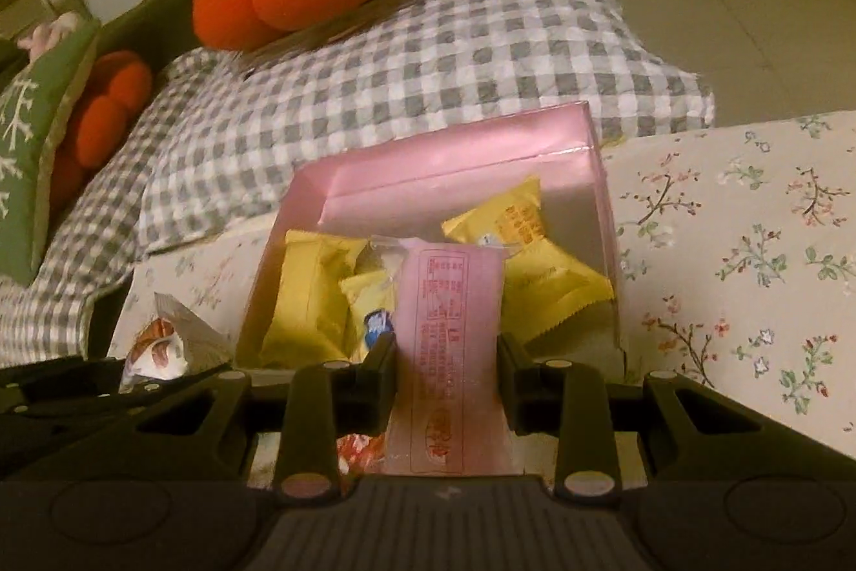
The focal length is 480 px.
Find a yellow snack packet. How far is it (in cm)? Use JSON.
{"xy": [549, 285], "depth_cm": 25.0}
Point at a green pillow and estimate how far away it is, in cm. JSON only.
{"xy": [54, 86], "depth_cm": 47.3}
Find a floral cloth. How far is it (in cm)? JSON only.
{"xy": [796, 258], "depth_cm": 24.3}
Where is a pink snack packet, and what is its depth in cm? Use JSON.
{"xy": [448, 427], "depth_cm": 12.0}
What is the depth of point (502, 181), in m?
0.37
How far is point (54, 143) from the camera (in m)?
0.48
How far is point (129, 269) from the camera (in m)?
0.46
